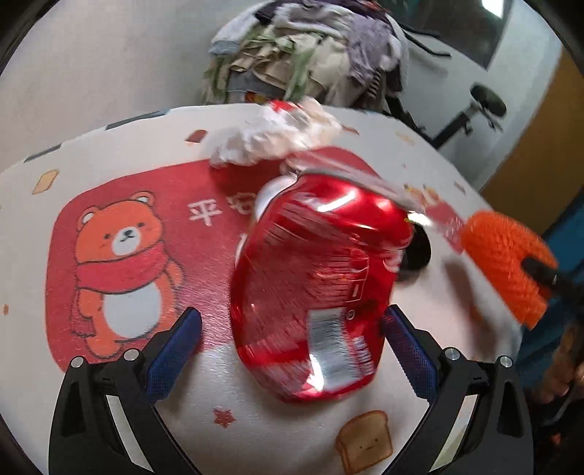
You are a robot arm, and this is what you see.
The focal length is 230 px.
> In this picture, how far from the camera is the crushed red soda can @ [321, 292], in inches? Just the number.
3.6
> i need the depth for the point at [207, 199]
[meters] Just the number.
0.182
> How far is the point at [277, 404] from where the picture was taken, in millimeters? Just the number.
106
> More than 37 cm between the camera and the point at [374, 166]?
no
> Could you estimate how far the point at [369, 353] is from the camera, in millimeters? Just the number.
98
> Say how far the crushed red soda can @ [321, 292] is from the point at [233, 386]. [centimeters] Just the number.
7.7
